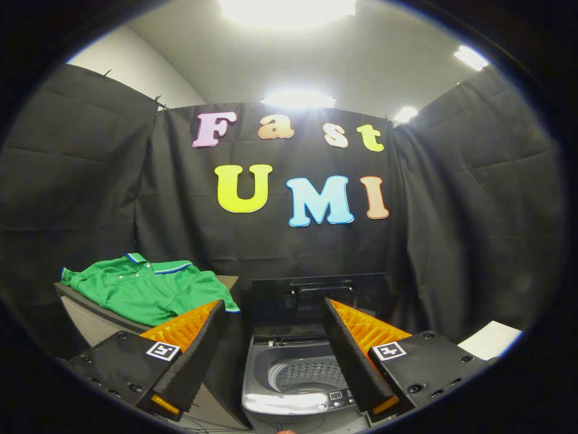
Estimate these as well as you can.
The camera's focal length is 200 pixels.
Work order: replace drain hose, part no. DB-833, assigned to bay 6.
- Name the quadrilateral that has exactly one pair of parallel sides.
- It is called a trapezoid, or a trapezium in British English.
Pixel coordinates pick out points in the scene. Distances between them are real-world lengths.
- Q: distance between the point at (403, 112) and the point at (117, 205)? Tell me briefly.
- Estimated: 145.6 inches.
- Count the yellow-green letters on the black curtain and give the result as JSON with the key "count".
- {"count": 2}
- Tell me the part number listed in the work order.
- The part number is DB-833.
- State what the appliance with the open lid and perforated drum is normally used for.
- Washing clothes
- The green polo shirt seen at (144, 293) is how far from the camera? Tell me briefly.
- 10.2 inches, roughly.
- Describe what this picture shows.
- A two-fingered gripper faces an open top-loading washing machine, with a green shirt lying on a surface to the left and colourful letters spelling "Fast UMI" on a black curtain behind.
